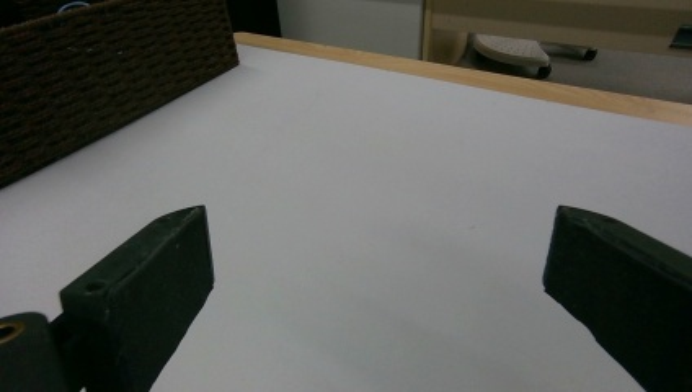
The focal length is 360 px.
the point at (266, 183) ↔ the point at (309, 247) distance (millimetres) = 88
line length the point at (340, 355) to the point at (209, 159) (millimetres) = 241
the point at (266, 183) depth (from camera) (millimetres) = 319
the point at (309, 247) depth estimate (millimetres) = 260
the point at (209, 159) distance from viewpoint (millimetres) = 355
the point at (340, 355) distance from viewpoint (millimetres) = 199
